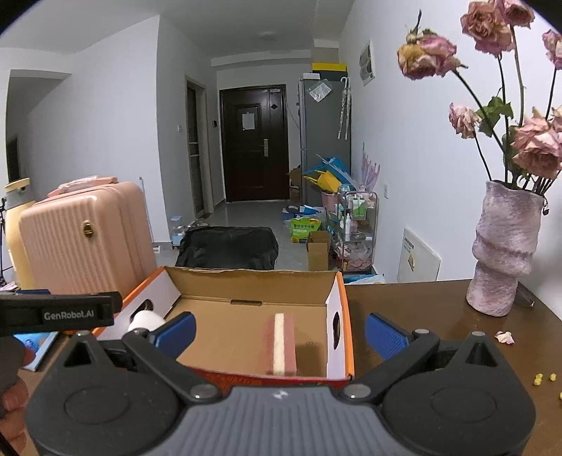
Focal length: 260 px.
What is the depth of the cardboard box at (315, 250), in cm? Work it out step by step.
Physical span ≈ 17.6 cm
Endpoints: (307, 250), (328, 250)
Apparent span = 328 − 307 = 21 px
Distance from the camera = focal length × physical span / apparent span = 260 × 17.6 / 21 = 217.9 cm
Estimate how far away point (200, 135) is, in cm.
360.1
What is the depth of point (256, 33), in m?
2.686
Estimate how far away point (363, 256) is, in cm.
203.7
